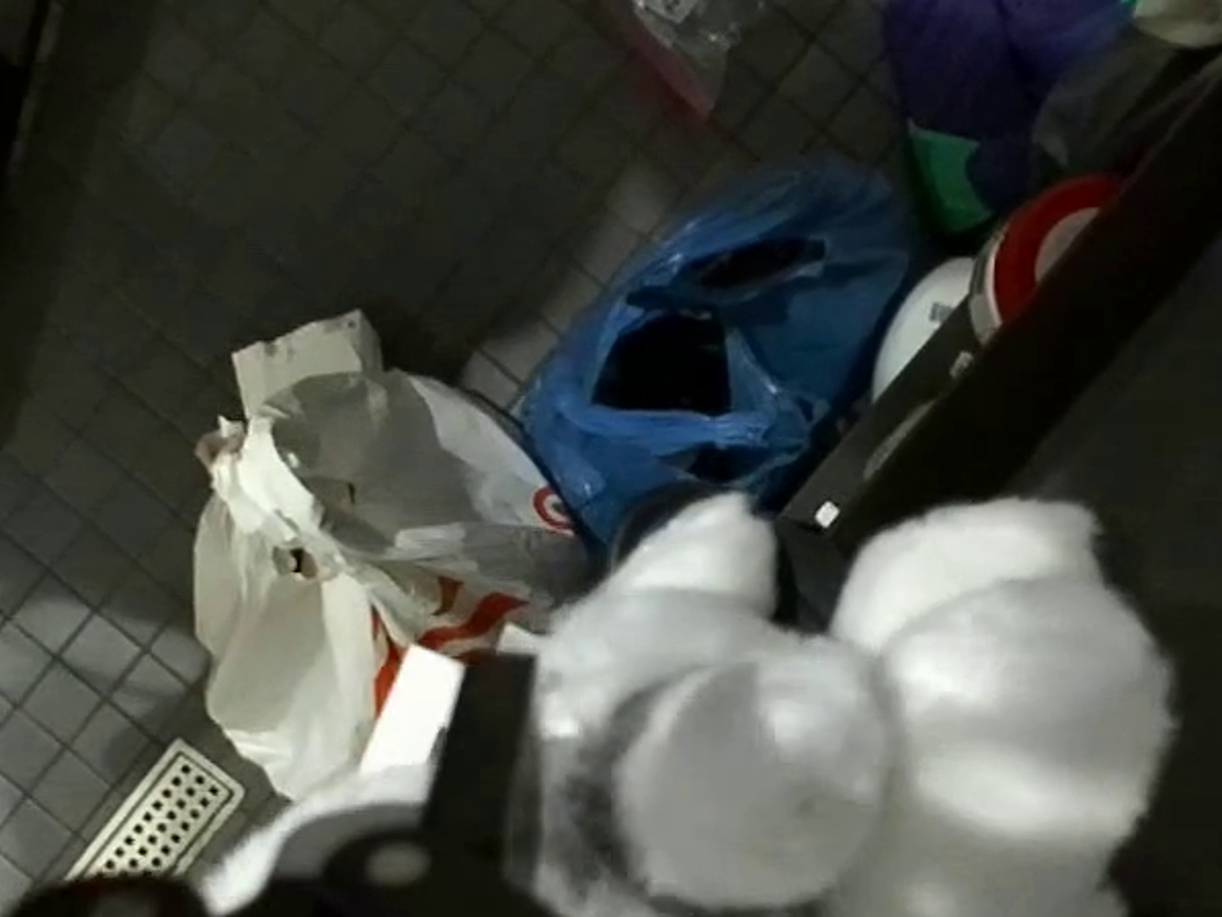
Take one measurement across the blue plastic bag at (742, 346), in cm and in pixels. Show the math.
Real size ~ 34.0 cm
Edge pixels: (575, 514), (897, 192)
Size in pixels = sqrt((897 - 575)**2 + (514 - 192)**2) = 455 px
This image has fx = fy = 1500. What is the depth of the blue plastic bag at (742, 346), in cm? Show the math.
Distance = focal length * real size / size in pixels = 1500 * 34.0 / 455 = 112.1 cm
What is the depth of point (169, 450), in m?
1.220
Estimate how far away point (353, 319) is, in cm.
118.8
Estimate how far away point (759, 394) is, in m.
1.043
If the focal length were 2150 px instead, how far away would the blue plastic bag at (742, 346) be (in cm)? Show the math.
Distance = focal length * real size / size in pixels = 2150 * 34.0 / 455 = 160.7 cm
